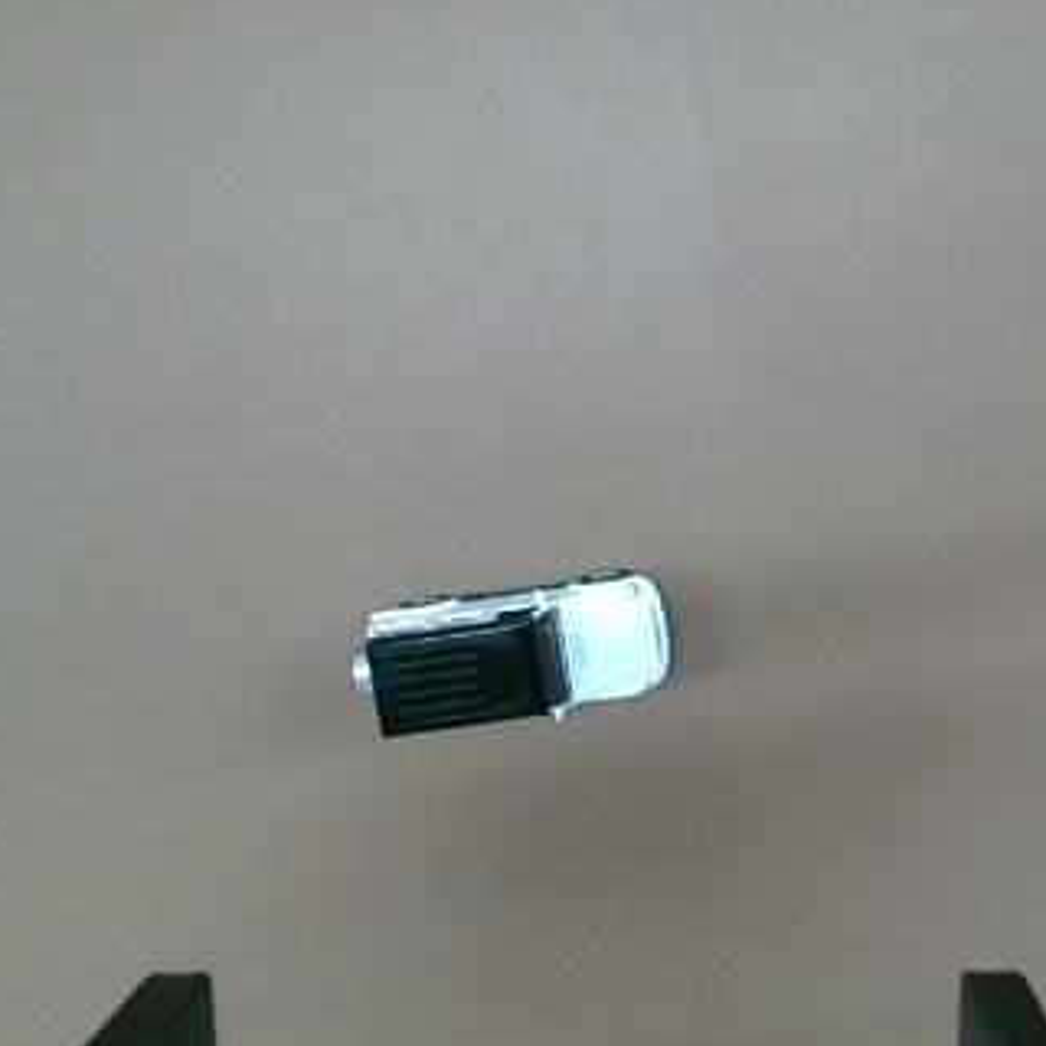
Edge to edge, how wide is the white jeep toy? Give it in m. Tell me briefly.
About 0.05 m, judging by the image.
